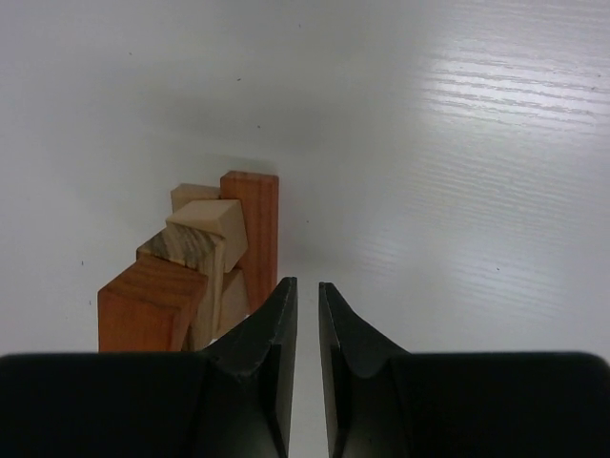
1. Give the along-axis distance from the fingertip plane to the smooth reddish-brown rectangular wood block near [257, 190].
2.8 inches
2. Before grasping the grained block near [147, 307], does the gripper need to go left?
Yep
3. hand lined up w/ the smooth reddish-brown rectangular wood block near [257, 190] to within 0.57 inches?
Nope
